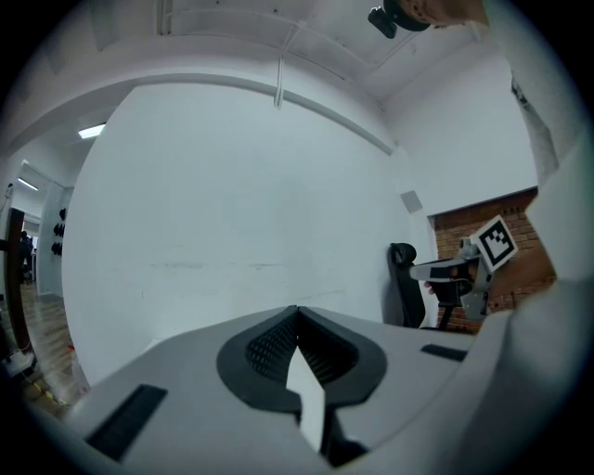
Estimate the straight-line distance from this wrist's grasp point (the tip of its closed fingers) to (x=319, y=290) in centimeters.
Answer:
57.3

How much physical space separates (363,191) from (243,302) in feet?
3.197

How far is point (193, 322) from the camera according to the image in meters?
0.402

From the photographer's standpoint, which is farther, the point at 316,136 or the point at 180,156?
the point at 316,136

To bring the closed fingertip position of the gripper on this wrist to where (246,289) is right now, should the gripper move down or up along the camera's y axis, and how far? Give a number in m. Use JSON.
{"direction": "down", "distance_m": 0.150}

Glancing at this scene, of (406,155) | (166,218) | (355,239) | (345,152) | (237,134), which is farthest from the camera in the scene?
(406,155)

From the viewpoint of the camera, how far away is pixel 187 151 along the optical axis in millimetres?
470

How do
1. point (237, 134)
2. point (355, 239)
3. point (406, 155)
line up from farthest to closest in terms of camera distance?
1. point (406, 155)
2. point (355, 239)
3. point (237, 134)

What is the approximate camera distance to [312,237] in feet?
2.178

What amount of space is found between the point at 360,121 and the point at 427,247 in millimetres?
1350

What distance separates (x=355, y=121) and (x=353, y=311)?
1.491m

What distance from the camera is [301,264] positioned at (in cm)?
61.9

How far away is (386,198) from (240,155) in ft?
3.661

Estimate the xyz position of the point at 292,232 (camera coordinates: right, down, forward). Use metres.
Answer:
(-0.019, -0.023, 0.627)

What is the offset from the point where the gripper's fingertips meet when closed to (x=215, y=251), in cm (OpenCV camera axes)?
(-31.2, 0.1, 37.2)

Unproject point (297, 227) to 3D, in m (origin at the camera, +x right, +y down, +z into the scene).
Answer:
(0.002, -0.045, 0.639)

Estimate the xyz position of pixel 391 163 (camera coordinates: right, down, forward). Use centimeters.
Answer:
(101.3, -79.6, 123.8)

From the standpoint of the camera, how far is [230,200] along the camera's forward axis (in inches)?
20.92

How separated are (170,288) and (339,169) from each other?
1061 mm

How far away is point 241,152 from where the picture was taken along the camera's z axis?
1.896ft

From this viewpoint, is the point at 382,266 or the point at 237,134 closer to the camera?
the point at 237,134

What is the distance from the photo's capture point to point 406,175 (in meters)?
1.175

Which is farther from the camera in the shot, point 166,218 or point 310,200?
point 310,200

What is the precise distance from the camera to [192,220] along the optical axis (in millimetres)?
460

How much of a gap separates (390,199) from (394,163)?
0.578m

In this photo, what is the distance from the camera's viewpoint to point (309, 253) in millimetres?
645

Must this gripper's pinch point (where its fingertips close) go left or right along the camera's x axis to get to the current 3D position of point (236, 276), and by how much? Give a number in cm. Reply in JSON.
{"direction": "left", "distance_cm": 23.9}
